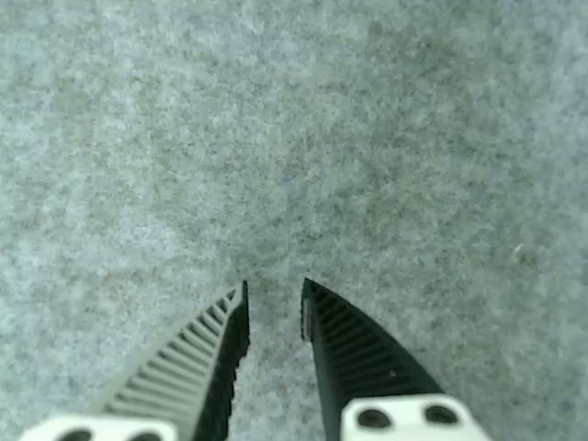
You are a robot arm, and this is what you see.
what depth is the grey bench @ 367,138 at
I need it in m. ~0.147 meters
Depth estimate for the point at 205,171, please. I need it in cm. ~14.5 centimeters
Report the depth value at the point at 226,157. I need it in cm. ~14.5 centimeters
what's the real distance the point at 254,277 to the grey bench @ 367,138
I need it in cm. ~6.4 centimeters
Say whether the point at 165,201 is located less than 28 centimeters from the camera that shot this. Yes
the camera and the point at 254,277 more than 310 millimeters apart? No
